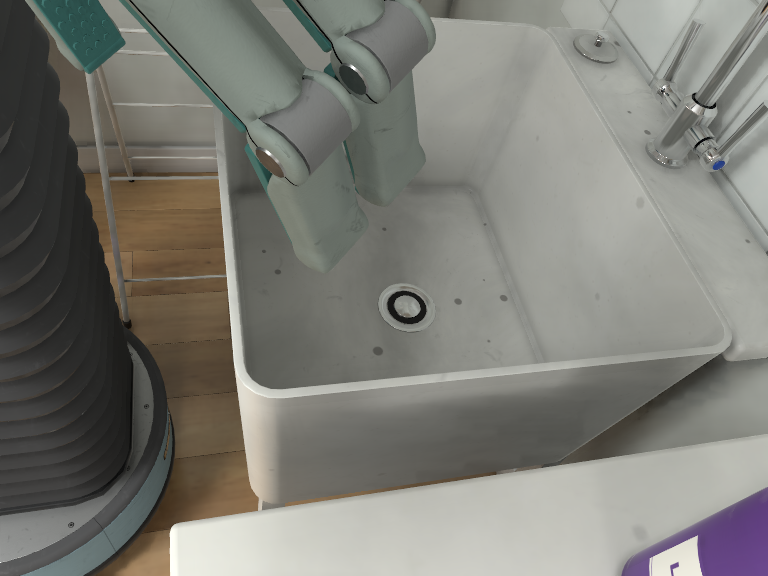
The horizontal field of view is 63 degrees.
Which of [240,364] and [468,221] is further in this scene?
[468,221]

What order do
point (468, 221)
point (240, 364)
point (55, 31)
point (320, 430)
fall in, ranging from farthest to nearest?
point (468, 221)
point (320, 430)
point (240, 364)
point (55, 31)

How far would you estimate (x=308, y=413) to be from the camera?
0.534 metres

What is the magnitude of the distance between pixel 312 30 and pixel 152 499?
116.5 centimetres

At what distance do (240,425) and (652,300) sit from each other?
3.096 feet

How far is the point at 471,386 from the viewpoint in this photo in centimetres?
55.6

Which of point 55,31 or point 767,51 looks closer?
point 55,31

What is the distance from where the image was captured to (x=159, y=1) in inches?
4.36

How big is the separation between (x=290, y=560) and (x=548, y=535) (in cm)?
19.6

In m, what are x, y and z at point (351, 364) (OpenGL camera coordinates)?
(-0.046, -0.108, -0.881)

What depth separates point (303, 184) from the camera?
13.5 cm

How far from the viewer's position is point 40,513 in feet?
3.196

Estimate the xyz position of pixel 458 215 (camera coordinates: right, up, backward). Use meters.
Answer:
(0.131, 0.127, -1.099)

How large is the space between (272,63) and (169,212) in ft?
5.487

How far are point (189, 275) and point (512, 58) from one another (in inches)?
38.65

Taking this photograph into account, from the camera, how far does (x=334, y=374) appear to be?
86.7cm

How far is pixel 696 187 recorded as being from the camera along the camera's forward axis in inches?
29.94

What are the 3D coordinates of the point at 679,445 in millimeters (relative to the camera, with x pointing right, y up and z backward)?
(410, -219, -869)

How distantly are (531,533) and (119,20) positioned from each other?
4.600 feet

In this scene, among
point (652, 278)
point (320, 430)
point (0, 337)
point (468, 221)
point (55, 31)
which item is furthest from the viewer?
point (468, 221)

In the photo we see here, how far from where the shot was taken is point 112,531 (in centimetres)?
103.0

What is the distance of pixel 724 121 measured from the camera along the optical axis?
0.762 meters

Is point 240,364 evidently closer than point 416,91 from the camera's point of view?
Yes
